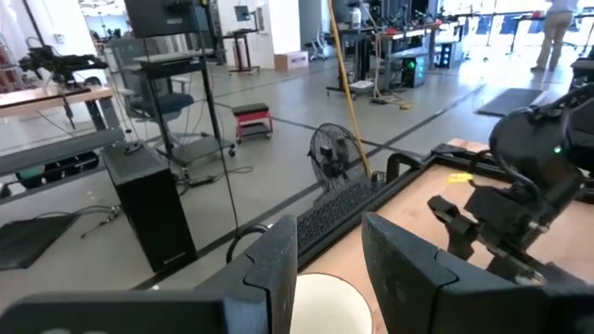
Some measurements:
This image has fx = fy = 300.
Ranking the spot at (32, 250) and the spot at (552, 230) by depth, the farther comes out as the spot at (32, 250).
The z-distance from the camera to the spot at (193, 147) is 2.86 m.
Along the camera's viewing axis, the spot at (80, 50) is 3.14 m out.
